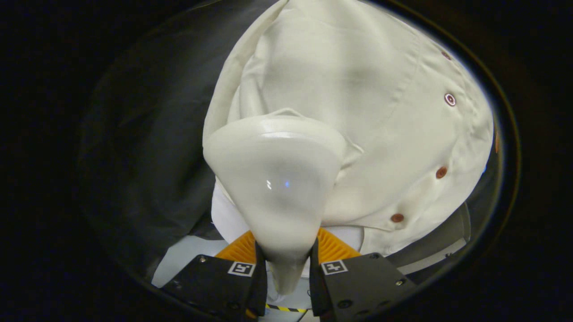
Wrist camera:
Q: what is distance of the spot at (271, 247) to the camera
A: I'd say 9.1cm.
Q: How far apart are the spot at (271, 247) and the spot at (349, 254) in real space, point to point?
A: I get 5.8cm.
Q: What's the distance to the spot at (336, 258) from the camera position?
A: Estimated at 7.5cm.
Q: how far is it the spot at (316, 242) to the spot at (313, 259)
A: They're about 2.4cm apart.
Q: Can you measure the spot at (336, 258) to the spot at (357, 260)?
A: Looks like 1.8cm.
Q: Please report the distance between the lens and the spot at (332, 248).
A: 9.0cm, roughly.
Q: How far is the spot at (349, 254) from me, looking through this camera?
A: Close to 7.8cm.
